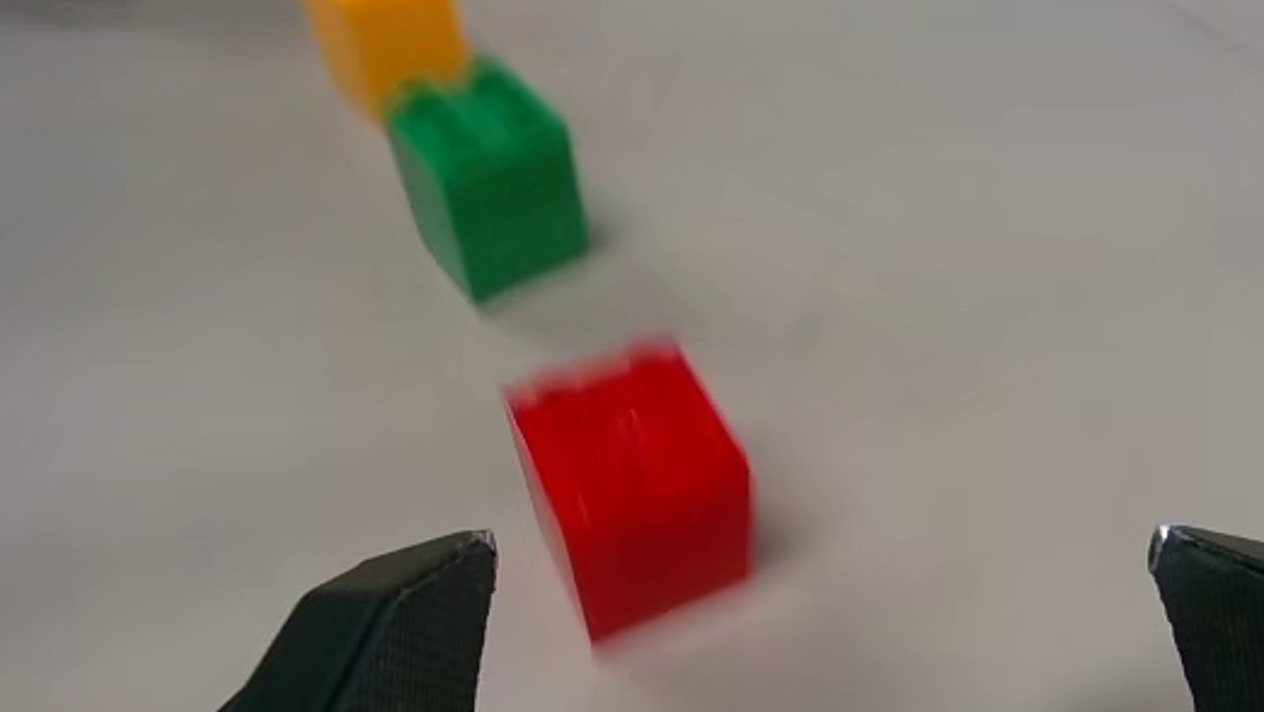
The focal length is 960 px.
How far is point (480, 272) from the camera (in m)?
0.224
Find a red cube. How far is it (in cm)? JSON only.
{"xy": [628, 483], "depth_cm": 15.1}
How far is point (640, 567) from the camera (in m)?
0.159
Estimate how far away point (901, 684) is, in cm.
16.9
